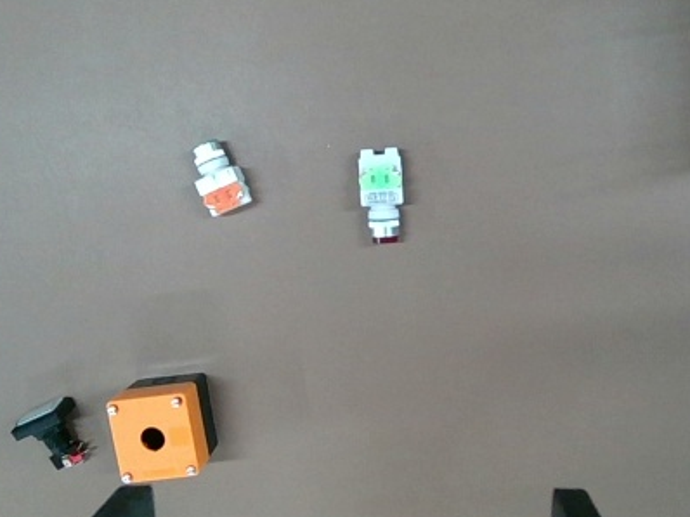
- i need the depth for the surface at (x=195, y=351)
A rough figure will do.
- 65 cm, roughly.
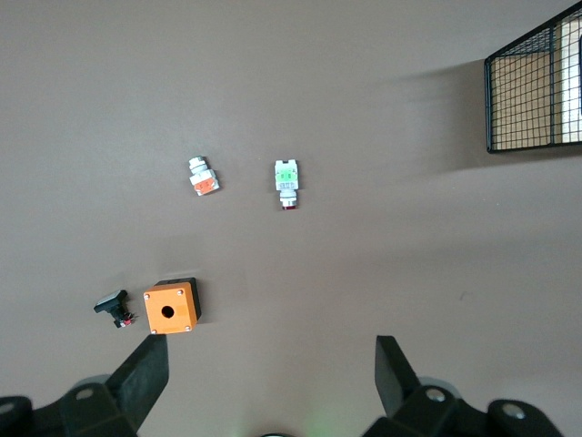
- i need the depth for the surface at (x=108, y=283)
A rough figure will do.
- 65 cm, roughly.
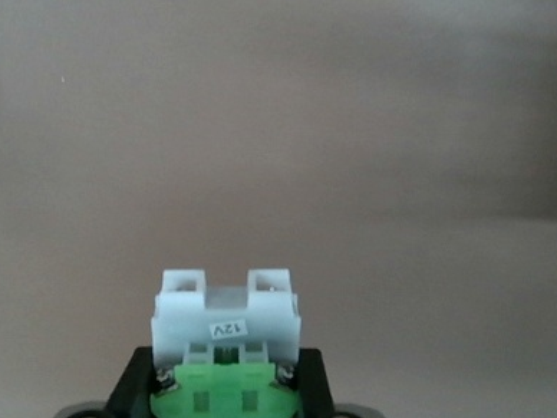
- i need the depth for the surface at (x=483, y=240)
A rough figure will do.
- 43 cm, roughly.
